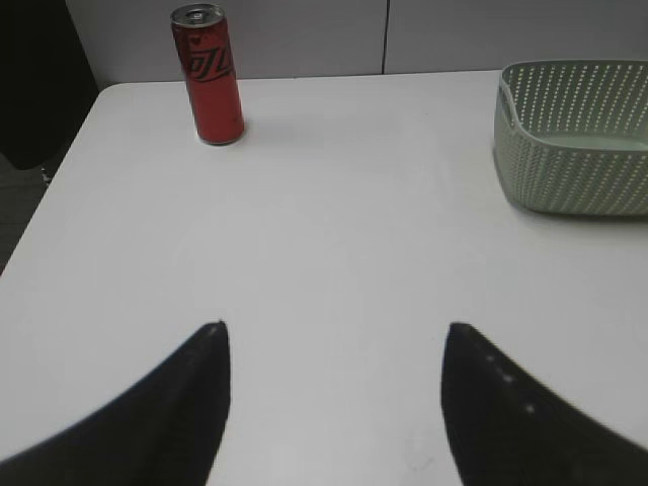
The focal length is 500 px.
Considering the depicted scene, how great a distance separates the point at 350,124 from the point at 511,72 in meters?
0.180

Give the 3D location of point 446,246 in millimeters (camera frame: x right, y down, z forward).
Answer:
(110, 18, 452)

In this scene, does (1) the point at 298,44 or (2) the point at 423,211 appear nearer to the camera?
(2) the point at 423,211

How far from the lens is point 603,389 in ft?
1.155

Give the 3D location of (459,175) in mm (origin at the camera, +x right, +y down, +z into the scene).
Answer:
(140, -53, 518)

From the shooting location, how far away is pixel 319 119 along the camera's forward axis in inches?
23.29

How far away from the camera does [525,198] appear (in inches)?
18.24

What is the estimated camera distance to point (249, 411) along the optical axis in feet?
1.131

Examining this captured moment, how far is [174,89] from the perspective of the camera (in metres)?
0.643

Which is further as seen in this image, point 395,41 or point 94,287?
point 395,41

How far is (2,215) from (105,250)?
4.391ft

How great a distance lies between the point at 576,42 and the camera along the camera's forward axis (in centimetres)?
65.6

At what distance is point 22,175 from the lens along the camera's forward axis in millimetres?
1665

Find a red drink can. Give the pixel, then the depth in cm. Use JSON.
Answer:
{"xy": [208, 73], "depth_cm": 48.5}

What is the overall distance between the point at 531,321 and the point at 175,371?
0.358m

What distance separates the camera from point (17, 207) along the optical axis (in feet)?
5.111

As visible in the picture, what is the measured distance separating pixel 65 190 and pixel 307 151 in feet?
0.825
